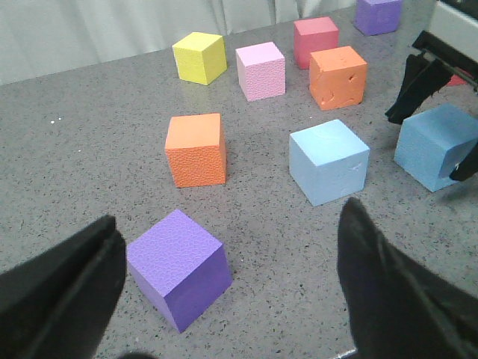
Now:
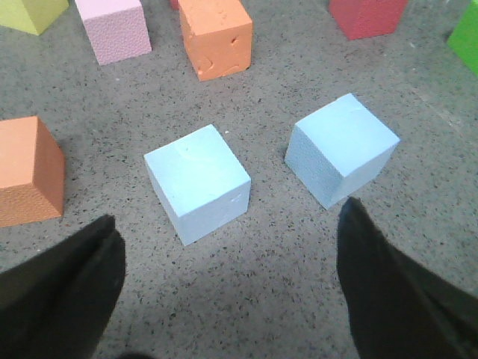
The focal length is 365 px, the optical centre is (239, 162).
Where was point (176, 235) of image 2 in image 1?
[307, 199]
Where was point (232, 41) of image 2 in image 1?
[350, 78]
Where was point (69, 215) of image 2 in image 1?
[229, 183]
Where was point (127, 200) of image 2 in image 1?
[269, 177]
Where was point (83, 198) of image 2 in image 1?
[239, 174]
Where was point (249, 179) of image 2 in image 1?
[368, 148]
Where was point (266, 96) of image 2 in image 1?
[375, 120]
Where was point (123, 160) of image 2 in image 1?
[266, 154]
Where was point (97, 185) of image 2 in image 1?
[248, 168]
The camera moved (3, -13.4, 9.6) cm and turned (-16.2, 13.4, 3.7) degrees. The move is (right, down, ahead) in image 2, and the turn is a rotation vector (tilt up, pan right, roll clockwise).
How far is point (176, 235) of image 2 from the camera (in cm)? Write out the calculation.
Match in image 1: (307, 199)
Lens distortion: small
With the camera's turn undone = (307, 199) rotated by (16.2, -13.4, -3.7) degrees = (220, 93)
Parallax in y = 93 − 235 = -142 px
Pixels from centre = 93 − 162 = -69 px
Depth = (focal length × move down − pixels from centre × move ahead) / parallax = (365 × (-13.4) − (-69) × 9.6) / (-142) = (-4891 − (-662.4)) / (-142) = -4228.6 / (-142) = 29.8 cm
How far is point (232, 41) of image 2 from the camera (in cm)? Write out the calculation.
Match in image 1: (350, 78)
Lens distortion: small
With the camera's turn undone = (350, 78) rotated by (16.2, -13.4, -3.7) degrees = (259, -40)
Parallax in y = -40 − 41 = -81 px
Pixels from centre = -40 − 162 = -202 px
Depth = (focal length × move down − pixels from centre × move ahead) / parallax = (365 × (-13.4) − (-202) × 9.6) / (-81) = (-4891 − (-1939.2)) / (-81) = -2951.8 / (-81) = 36.4 cm
